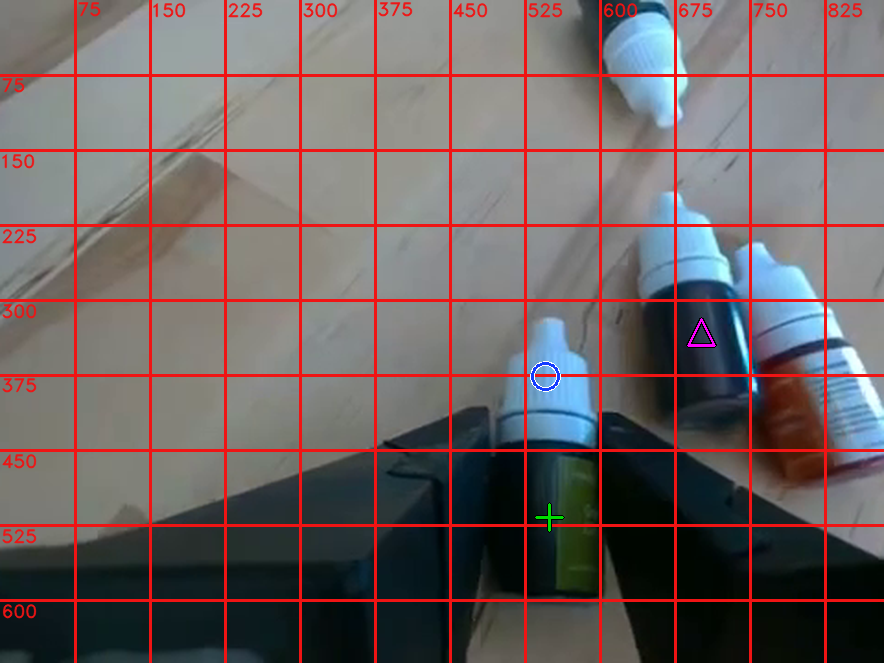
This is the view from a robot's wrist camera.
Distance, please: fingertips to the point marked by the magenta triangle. I estimate 32 mm.
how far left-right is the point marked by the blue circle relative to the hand Maybe 2 mm left.
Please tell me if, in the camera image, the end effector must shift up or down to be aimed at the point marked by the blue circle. Shift up, then it points at the point marked by the blue circle.
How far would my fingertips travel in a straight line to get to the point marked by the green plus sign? Roughly 25 mm.
